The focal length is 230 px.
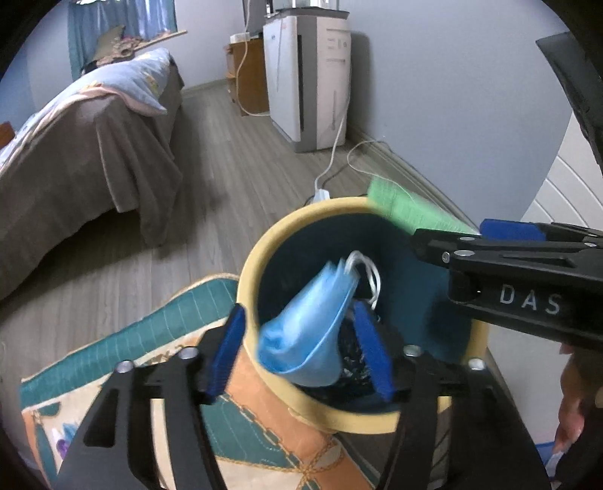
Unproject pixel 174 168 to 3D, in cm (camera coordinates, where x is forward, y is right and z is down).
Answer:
(63.7, -41.1, -26.0)

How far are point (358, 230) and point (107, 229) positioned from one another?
2.891 feet

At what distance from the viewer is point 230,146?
969mm

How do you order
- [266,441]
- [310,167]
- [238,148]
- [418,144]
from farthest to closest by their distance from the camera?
[238,148] → [310,167] → [418,144] → [266,441]

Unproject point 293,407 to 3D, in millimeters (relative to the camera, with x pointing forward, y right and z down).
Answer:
(143, -6, 117)

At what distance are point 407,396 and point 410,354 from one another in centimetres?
1.8

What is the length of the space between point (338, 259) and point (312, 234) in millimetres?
68

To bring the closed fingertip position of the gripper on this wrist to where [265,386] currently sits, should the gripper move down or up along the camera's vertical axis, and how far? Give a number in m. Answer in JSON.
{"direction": "down", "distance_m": 0.084}

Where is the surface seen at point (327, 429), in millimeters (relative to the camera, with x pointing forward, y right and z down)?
(136, 19, 137)

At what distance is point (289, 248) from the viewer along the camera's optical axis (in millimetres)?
266

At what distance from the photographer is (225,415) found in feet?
0.512

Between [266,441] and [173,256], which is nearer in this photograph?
[266,441]

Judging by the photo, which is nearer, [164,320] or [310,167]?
[164,320]

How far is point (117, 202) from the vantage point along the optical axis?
444 mm

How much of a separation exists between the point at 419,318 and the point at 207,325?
0.290m

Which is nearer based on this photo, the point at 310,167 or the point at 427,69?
the point at 427,69

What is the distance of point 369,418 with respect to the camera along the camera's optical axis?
0.135 m

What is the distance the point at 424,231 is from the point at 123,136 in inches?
24.85

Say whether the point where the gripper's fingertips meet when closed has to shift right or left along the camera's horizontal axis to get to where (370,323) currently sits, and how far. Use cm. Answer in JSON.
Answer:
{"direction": "right", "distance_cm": 3.1}

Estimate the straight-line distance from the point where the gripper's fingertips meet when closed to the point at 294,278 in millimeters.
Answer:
169

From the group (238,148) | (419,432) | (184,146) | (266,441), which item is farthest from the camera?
(184,146)

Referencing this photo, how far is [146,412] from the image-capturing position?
0.168 ft

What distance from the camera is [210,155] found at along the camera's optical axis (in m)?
0.924

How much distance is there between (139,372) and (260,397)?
0.137 meters

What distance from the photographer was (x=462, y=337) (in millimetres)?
190

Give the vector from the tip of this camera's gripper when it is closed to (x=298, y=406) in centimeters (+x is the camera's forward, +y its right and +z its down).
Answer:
(1.3, -0.2, 8.1)

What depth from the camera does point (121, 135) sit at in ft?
1.262
